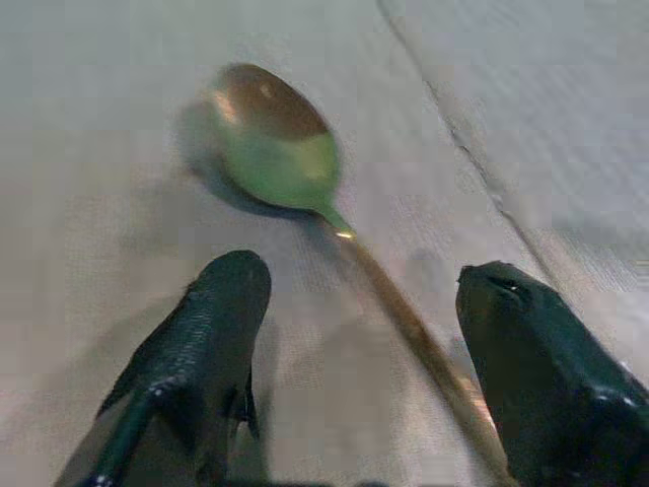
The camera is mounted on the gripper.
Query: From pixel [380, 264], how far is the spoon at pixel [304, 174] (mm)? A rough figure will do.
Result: roughly 40 mm
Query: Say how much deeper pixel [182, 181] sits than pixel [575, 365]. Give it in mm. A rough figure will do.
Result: 90 mm.
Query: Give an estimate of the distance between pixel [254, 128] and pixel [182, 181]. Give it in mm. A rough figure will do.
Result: 35 mm or so.
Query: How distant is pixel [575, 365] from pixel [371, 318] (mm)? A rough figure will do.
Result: Looks like 69 mm.
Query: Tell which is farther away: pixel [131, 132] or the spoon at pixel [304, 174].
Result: Pixel [131, 132] is the more distant one.
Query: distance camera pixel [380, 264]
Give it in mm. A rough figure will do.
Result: Somewhere near 136 mm.
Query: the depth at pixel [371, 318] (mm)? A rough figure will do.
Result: 126 mm.
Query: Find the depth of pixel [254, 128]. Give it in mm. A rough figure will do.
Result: 140 mm or so.
